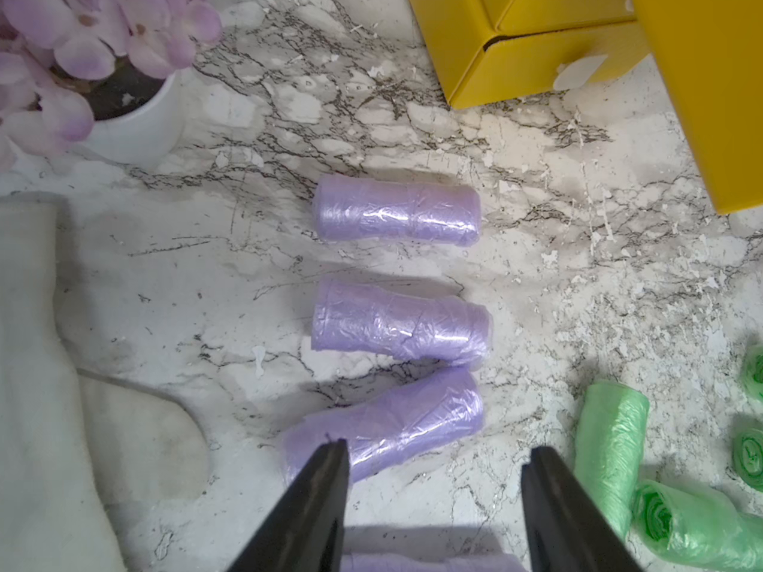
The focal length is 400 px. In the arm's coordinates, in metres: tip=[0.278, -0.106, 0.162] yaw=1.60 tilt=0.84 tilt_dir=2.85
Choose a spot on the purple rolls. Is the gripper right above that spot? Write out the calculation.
Purple rolls: pixel (393, 327)
Going straight down, the gripper lands at: (350, 413)
Gap right in the picture ~ 0.019 m
Gap up in the picture ~ 0.040 m
Picture right, in the arm's axes = (cos(yaw), sin(yaw)) = (cos(1.60), sin(1.60)) = (-0.029, 1.000)
Picture up, in the arm's axes = (-sin(yaw), cos(yaw)) = (-1.000, -0.029)
Move = gap right * picture right + gap up * picture up = 0.019 * (-0.029, 1.000) + 0.040 * (-1.000, -0.029) = (-0.041, 0.018) m
Goal = tip + move = (0.278, -0.106) + (-0.041, 0.018) = (0.237, -0.088) m
Length of the move = sqrt((-0.041)**2 + 0.018**2) = 0.045 m
Lined up (within 0.02 m)? 0.045 >= 0.02, so no
